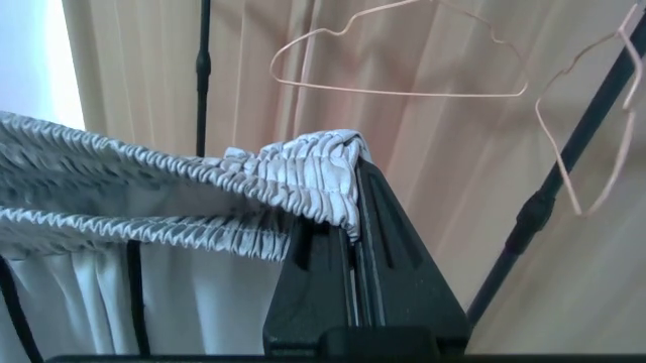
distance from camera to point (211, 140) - 118.6 centimetres
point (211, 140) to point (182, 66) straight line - 27.5 centimetres
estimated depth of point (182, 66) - 114.0 centimetres
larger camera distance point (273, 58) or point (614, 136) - Point (273, 58)
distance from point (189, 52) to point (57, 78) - 94.2 centimetres
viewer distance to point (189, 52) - 108.9 centimetres
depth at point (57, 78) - 154.8 centimetres
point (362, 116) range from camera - 83.3 centimetres
